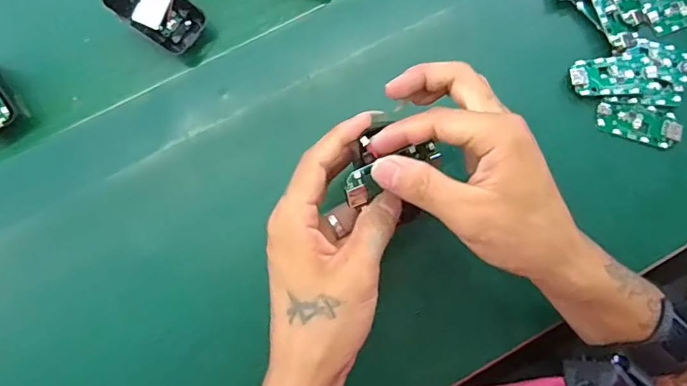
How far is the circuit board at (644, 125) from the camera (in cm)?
38.2
